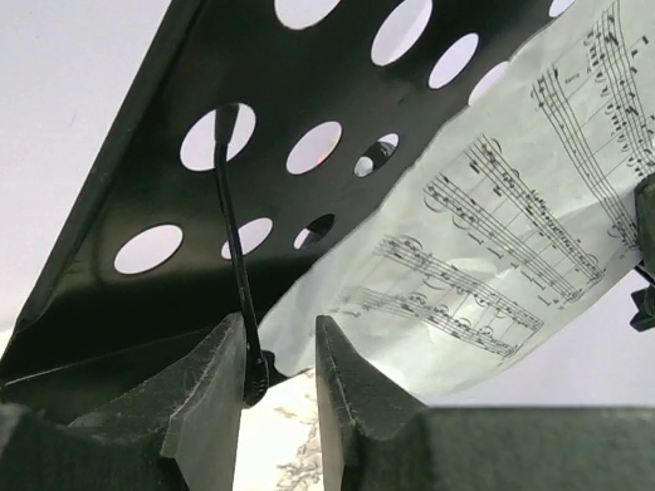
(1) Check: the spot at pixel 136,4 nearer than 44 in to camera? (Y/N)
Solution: Y
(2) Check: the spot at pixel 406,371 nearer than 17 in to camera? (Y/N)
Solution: Y
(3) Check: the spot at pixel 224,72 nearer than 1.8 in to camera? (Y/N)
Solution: N
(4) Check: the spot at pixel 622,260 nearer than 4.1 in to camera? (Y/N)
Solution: N
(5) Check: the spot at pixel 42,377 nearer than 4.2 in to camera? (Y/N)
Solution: N
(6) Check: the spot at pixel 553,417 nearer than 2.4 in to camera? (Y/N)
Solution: Y
